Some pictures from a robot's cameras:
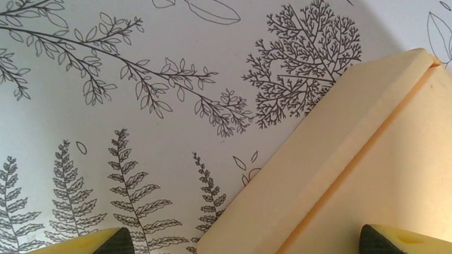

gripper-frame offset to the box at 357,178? 3.5 cm right, 1.9 cm up, 0.7 cm forward
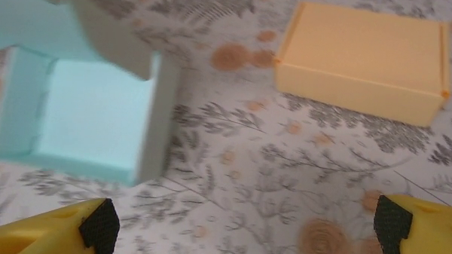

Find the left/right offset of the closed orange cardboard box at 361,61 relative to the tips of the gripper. 11.0 cm right
